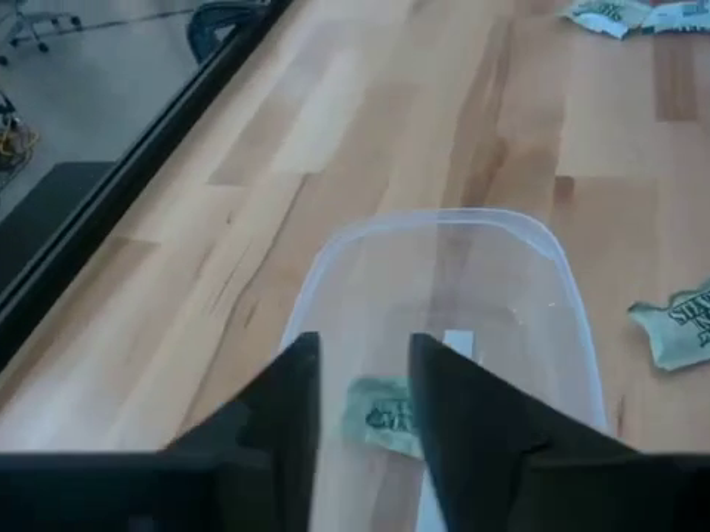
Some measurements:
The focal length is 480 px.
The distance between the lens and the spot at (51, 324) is 27 centimetres.
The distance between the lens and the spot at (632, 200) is 23 centimetres.
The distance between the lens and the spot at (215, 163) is 34 centimetres.
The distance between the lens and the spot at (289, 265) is 26 centimetres.
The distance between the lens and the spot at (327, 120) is 34 centimetres.
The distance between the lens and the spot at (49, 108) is 263 centimetres.
